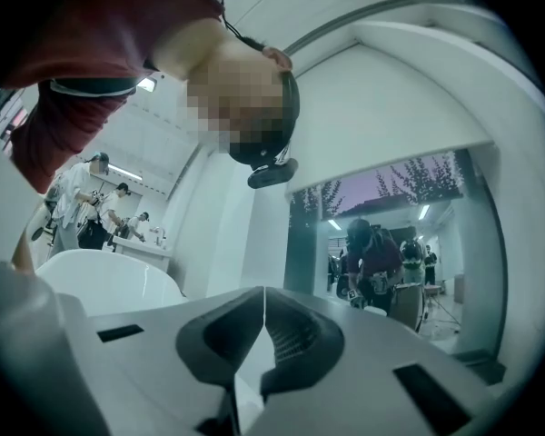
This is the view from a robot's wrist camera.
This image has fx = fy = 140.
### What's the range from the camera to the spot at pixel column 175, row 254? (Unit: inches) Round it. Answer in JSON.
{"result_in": 60}

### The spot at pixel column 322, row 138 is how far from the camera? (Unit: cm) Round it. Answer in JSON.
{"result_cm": 52}

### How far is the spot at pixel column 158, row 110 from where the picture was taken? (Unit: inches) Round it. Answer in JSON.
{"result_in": 62}

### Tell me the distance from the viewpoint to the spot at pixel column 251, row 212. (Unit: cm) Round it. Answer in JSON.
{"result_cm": 42}

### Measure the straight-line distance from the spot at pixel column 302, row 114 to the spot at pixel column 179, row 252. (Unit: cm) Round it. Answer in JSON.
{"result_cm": 181}

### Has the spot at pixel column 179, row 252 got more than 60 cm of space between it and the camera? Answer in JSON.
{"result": true}

